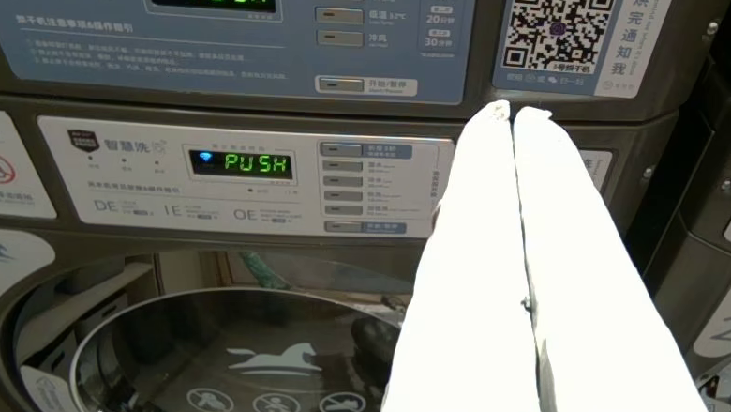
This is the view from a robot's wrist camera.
Prompt: Which one is less deep in the scene, the spot at pixel (374, 263) or the control panels at (212, 6)?
Response: the control panels at (212, 6)

